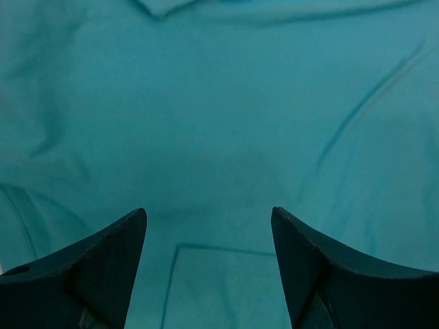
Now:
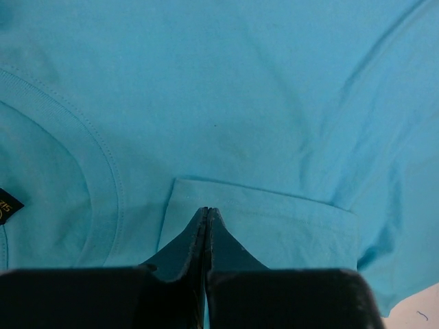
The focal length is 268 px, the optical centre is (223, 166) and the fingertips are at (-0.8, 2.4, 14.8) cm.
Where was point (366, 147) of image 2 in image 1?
[341, 209]
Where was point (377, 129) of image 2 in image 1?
[349, 193]
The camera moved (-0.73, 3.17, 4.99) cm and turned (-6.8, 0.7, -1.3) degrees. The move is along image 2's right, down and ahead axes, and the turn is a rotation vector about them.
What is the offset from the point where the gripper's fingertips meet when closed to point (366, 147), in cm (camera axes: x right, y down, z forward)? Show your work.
Same point in image 1: (341, 209)
Lens distortion: small
Without the rotation = (341, 209) rotated by (6.8, -0.7, 1.3) degrees = (335, 179)
Disparity in y = 179 - 147 = 32 px
Pixels from centre = 179 - 166 = 13 px
Depth = (focal length * move down - pixels from centre * move ahead) / disparity = (268 * 3.17 - 13 * 4.99) / 32 = (849.56 - 64.87) / 32 = 784.69 / 32 = 24.5 cm
Right of the camera = (x - centre x) * depth / focal length = (366 - 223) * 24.5 / 268 = 13.1 cm
Down from the camera = (y - centre y) * depth / focal length = (147 - 166) * 24.5 / 268 = -1.7 cm
From the fingertips = (right, down, depth) - fingertips = (13.1, -1.7, 24.5) - (-0.8, 2.4, 14.8) = (13.9, -4.1, 9.7) cm
Would the fingertips close on that exact spot? no
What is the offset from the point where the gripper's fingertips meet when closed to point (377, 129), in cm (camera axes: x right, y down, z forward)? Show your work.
Same point in image 1: (349, 193)
Lens distortion: small
Without the rotation = (349, 193) rotated by (6.8, -0.7, 1.3) degrees = (344, 164)
Disparity in y = 164 - 129 = 35 px
Pixels from centre = 164 - 166 = -2 px
Depth = (focal length * move down - pixels from centre * move ahead) / disparity = (268 * 3.17 - (-2) * 4.99) / 35 = (849.56 - (-9.98)) / 35 = 859.54 / 35 = 24.6 cm
Right of the camera ~ 14.3 cm
Down from the camera ~ -3.5 cm
From the fingertips = (right, down, depth) - fingertips = (14.3, -3.5, 24.6) - (-0.8, 2.4, 14.8) = (15.1, -5.9, 9.8) cm
Would the fingertips close on that exact spot? no
